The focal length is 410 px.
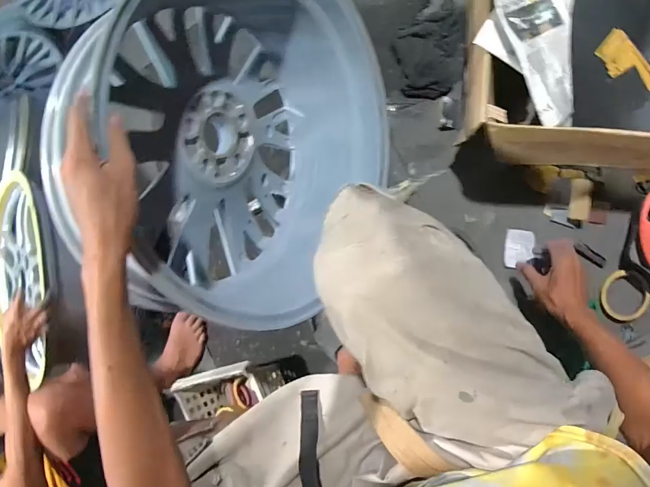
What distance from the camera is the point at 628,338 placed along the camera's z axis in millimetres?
565

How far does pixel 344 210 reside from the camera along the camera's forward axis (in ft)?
1.050

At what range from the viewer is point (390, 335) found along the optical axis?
0.945 feet

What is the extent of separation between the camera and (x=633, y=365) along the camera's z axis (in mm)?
356

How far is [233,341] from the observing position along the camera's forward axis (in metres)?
0.962

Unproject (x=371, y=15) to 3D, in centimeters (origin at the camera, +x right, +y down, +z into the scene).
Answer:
(7.2, -50.5, 80.8)

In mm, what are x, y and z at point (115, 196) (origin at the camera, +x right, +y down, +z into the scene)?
(-173, -36, 298)

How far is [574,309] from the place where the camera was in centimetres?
48.7

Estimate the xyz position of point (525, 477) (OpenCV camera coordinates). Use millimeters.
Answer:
(154, 201, 272)

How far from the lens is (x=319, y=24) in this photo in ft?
2.109

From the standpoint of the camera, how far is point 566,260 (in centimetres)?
52.9

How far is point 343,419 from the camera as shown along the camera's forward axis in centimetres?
45.9
